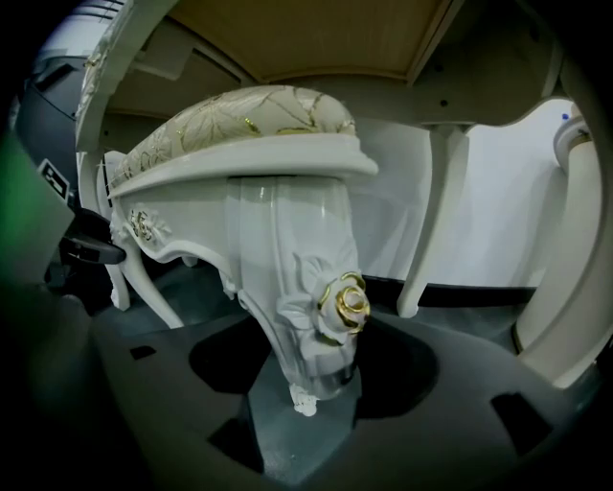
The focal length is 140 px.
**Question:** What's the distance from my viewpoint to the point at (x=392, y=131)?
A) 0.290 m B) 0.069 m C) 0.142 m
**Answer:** A

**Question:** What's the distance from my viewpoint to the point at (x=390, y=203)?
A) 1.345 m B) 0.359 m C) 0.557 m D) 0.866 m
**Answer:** B

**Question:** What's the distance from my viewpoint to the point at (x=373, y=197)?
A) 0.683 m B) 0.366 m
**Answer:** B

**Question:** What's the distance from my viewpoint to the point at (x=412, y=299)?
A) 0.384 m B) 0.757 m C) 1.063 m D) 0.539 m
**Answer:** A

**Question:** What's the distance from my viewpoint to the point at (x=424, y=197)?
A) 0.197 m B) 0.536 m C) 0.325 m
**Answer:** C

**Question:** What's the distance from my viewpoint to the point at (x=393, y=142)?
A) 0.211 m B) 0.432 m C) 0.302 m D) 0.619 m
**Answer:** C

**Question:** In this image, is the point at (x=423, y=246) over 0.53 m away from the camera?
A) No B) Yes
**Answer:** A

